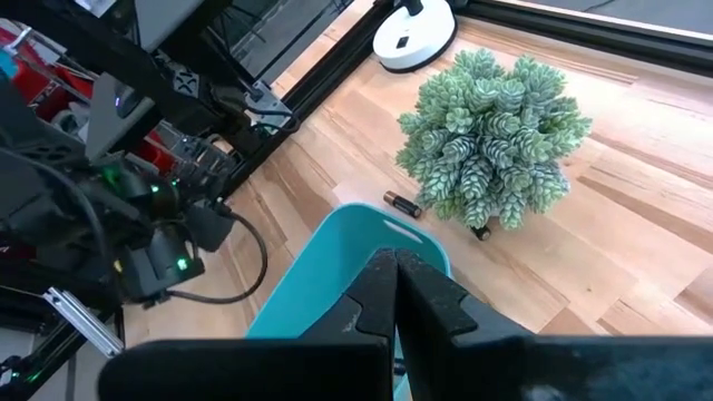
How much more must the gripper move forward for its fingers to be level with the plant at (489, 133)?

16.3 cm.

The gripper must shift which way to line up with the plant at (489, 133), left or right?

Easy: right.

